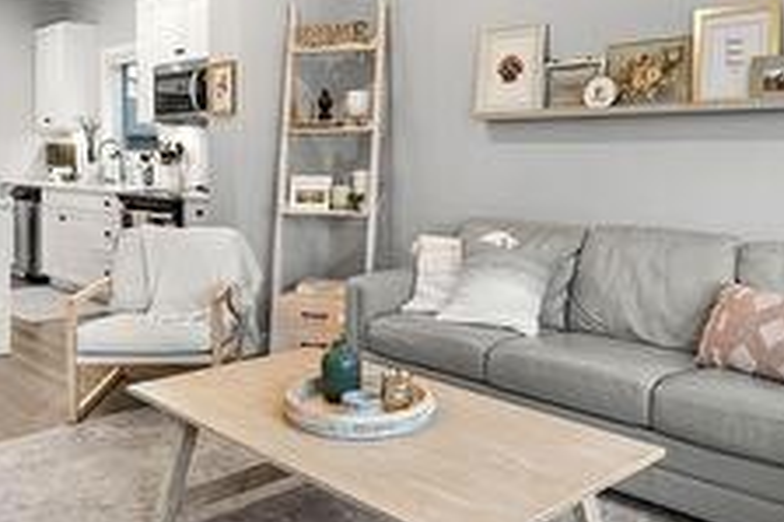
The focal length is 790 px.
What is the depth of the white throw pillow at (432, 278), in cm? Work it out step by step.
Edges: (439, 233), (426, 314)
Physical size ≈ 38.5 cm
Size in pixels = √((439 − 426)² + (314 − 233)²) = 82 px
Depth = focal length × physical size / size in pixels = 790 × 38.5 / 82 = 370.9 cm
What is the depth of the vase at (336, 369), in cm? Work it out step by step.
Edges: (339, 338), (339, 403)
Physical size ≈ 18.9 cm
Size in pixels = 403 − 338 = 65 px
Depth = focal length × physical size / size in pixels = 790 × 18.9 / 65 = 229.7 cm
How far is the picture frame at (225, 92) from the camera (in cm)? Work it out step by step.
Edges: (223, 59), (223, 117)
Physical size ≈ 34.3 cm
Size in pixels = 117 − 59 = 58 px
Depth = focal length × physical size / size in pixels = 790 × 34.3 / 58 = 467.2 cm
